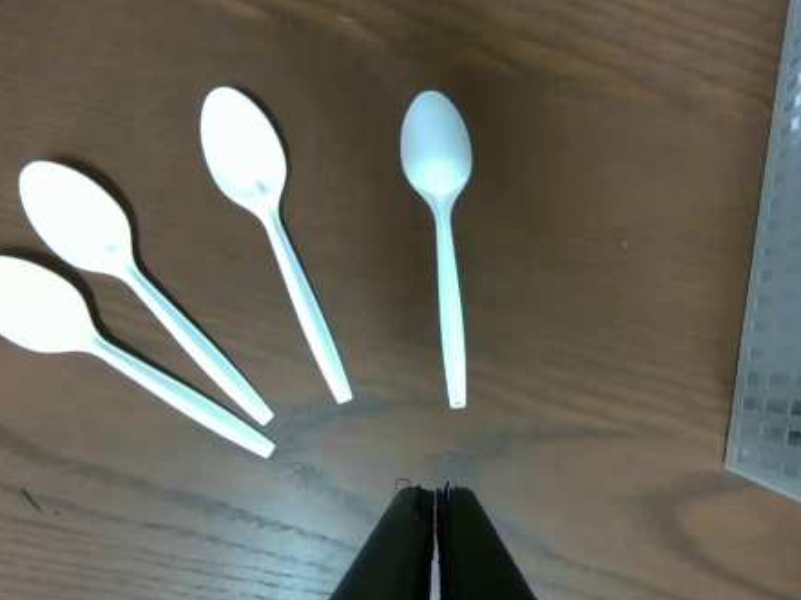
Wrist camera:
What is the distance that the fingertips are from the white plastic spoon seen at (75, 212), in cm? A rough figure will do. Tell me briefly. That's about 28 centimetres.
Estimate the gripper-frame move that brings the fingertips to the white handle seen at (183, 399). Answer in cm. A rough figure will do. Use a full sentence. Go 12 centimetres to the left, 10 centimetres down and 17 centimetres forward.
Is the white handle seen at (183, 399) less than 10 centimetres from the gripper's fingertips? No
